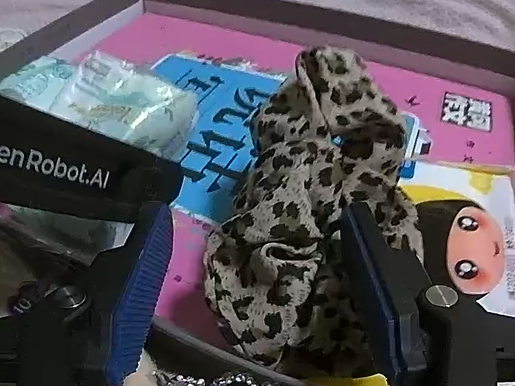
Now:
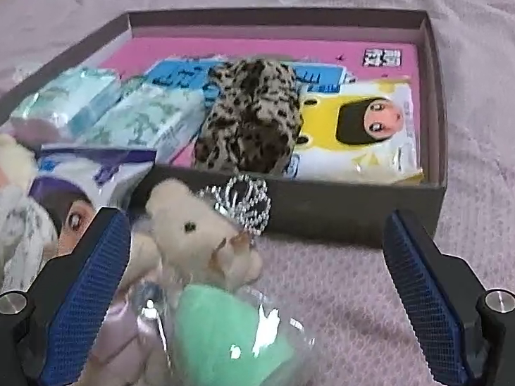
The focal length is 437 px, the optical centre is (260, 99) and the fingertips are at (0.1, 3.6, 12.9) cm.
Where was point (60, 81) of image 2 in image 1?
[23, 77]
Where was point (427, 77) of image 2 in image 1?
out of view
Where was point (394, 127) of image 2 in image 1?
[491, 272]
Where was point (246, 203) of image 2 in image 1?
out of view
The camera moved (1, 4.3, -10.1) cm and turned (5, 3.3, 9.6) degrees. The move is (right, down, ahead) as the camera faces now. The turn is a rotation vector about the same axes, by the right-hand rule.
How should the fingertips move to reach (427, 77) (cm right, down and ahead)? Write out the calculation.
Match in image 1: out of view, so can't triangulate
Depth ≈ 29.3 cm
Right of the camera ≈ 11.8 cm
Down from the camera ≈ -1.5 cm
Offset = (right, down, depth) − fingertips = (11.8, -1.5, 29.3) − (0.1, 3.6, 12.9) = (11.7, -5.1, 16.4) cm
Would the fingertips close on that exact spot? no
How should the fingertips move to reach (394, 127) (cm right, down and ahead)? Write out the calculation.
Match in image 1: (491, 272)
Lens distortion: too large to triangulate
Depth ≈ 23.0 cm
Right of the camera ≈ 7.3 cm
Down from the camera ≈ 1.5 cm
Offset = (right, down, depth) − fingertips = (7.3, 1.5, 23.0) − (0.1, 3.6, 12.9) = (7.2, -2.1, 10.1) cm
Would the fingertips close on that exact spot? no
